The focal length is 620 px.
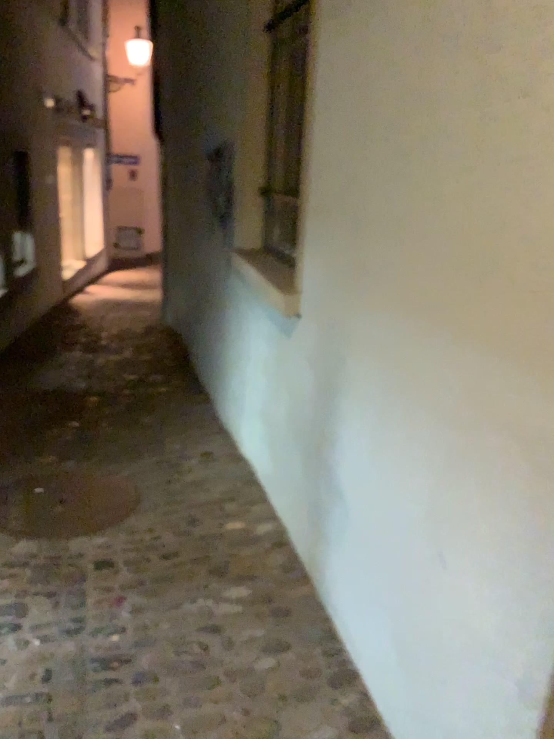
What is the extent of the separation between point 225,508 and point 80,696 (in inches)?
46.0

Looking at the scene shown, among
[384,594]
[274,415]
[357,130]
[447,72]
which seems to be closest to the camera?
[447,72]

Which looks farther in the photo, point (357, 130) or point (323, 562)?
point (323, 562)

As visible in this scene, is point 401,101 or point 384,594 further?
point 384,594

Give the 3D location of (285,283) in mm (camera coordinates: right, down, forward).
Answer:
(46, -368, 2906)

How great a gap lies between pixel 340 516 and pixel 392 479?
475 mm

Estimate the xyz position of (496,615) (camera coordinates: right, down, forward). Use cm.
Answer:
(41, 48, 117)

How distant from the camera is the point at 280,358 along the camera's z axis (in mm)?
2996

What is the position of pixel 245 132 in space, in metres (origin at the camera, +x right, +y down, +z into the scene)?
(-0.17, -1.28, 3.47)

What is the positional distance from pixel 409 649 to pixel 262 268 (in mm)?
1971

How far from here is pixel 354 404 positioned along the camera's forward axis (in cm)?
196

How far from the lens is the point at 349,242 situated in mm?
2004

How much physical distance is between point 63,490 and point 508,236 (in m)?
2.50

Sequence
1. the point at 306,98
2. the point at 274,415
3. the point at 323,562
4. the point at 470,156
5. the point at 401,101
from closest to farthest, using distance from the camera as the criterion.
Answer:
the point at 470,156 → the point at 401,101 → the point at 323,562 → the point at 306,98 → the point at 274,415

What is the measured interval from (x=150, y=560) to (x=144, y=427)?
1503 millimetres

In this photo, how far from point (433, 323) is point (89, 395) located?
11.0ft

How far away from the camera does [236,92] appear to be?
4.10 m

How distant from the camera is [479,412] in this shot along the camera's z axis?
4.01ft

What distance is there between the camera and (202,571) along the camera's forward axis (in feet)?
7.71

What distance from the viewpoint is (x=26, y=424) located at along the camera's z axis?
3.75 metres

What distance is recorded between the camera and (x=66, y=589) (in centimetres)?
223

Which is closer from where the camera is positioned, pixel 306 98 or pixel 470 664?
pixel 470 664

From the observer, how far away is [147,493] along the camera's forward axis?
2.99m
